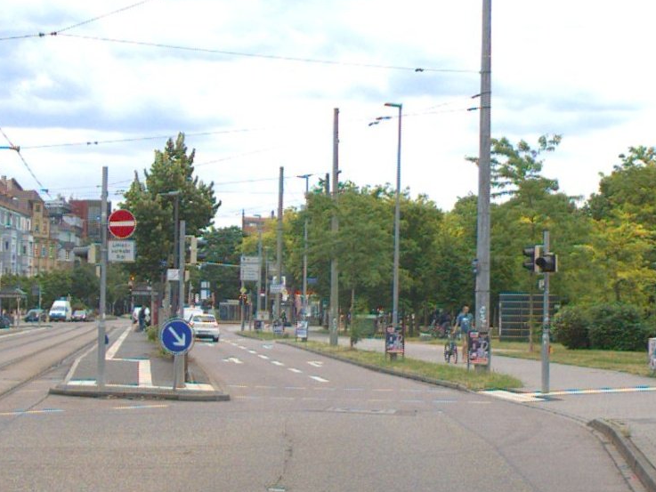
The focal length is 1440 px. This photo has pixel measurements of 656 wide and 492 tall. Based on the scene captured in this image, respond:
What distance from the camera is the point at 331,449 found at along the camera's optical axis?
57.6 feet

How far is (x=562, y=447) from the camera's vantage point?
18.8 metres

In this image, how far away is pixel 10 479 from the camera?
13.2 metres

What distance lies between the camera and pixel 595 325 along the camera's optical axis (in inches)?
2597

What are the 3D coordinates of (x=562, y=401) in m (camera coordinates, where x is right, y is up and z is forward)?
(4.79, -3.04, 29.36)

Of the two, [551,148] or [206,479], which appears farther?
[551,148]

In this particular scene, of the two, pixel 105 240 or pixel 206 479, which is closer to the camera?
pixel 206 479

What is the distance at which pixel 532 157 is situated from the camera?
194ft

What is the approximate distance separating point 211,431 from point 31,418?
324 cm

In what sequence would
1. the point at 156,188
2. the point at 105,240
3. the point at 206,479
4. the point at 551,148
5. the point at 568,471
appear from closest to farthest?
the point at 206,479 < the point at 568,471 < the point at 105,240 < the point at 156,188 < the point at 551,148

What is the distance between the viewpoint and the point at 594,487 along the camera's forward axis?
14.2 meters

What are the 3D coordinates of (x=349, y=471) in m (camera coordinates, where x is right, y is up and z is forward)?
(0.23, -2.24, 14.88)

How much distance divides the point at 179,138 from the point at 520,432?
25381mm

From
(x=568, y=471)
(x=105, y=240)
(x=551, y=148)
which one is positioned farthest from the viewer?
(x=551, y=148)

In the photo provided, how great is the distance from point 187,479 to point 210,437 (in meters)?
5.20

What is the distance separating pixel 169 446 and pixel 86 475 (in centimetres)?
357

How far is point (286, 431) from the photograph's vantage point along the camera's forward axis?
2040cm

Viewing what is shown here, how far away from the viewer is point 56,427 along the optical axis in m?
19.8

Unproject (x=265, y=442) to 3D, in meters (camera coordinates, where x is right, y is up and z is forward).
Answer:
(-0.80, -2.41, 18.38)

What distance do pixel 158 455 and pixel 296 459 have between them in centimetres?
155

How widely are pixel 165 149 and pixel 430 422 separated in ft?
75.8

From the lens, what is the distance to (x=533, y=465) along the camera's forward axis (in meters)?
16.3

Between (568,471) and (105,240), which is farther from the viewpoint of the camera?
(105,240)
